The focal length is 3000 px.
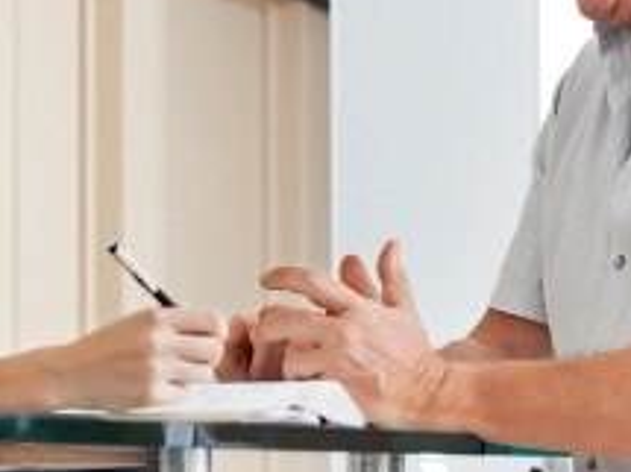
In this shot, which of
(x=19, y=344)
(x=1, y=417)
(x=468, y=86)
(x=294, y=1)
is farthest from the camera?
(x=294, y=1)

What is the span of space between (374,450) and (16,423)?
63 centimetres

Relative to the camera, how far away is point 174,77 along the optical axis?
7705mm

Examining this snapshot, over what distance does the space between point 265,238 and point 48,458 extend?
5.34 metres

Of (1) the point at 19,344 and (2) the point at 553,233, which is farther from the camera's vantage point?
(1) the point at 19,344

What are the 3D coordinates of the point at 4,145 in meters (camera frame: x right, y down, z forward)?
(-0.71, -0.21, 6.80)

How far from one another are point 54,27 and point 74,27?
12cm

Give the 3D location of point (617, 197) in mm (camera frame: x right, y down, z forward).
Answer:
(254, -32, 2515)

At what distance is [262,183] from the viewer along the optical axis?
8.33 meters

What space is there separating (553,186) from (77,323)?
4.48m

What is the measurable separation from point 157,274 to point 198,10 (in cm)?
76

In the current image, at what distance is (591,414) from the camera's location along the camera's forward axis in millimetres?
2271

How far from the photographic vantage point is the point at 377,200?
5.10 metres

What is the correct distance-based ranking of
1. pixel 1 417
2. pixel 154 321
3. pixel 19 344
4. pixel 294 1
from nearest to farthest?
pixel 1 417 → pixel 154 321 → pixel 19 344 → pixel 294 1

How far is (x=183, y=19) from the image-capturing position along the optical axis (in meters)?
7.73

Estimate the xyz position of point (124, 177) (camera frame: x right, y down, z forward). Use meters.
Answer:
(-0.46, -0.14, 7.21)

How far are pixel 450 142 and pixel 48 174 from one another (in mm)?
2126

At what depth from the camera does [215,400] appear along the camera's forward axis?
2.57 m

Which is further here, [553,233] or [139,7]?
[139,7]

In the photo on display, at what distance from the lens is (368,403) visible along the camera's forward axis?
95.1 inches

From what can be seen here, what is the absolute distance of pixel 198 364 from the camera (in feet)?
8.05

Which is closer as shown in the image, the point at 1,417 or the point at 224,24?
the point at 1,417

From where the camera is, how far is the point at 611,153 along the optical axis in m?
2.59
